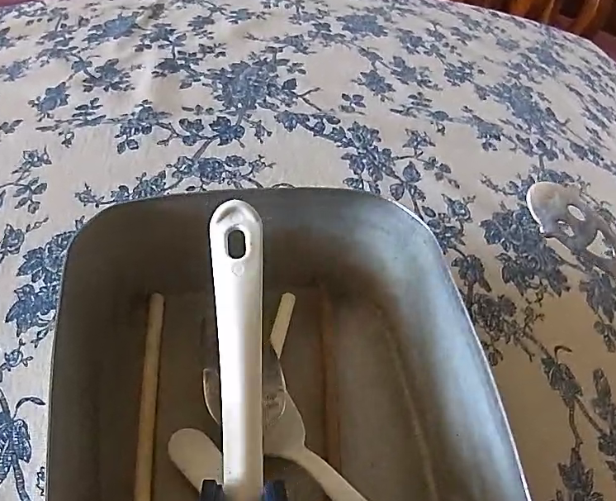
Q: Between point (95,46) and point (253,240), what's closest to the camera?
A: Point (253,240).
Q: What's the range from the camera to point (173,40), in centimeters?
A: 39.9 cm.
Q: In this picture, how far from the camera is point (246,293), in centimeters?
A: 12.8 cm.
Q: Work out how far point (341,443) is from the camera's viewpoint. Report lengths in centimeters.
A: 17.0 cm.
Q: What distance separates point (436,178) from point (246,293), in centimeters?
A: 19.8 cm.
